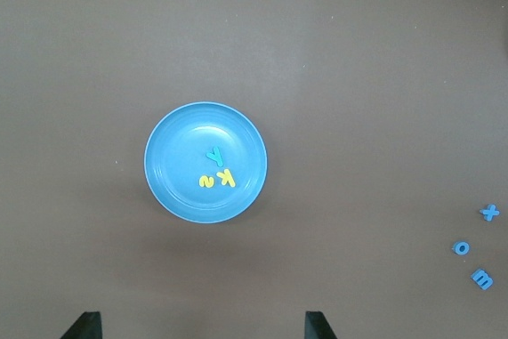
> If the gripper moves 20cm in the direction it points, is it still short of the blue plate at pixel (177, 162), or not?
yes
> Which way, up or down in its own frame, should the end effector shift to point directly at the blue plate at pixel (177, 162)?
In the gripper's frame, the vertical direction toward the blue plate at pixel (177, 162) is up.
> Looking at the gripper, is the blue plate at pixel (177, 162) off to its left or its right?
From the hand's current position, the blue plate at pixel (177, 162) is to the left.
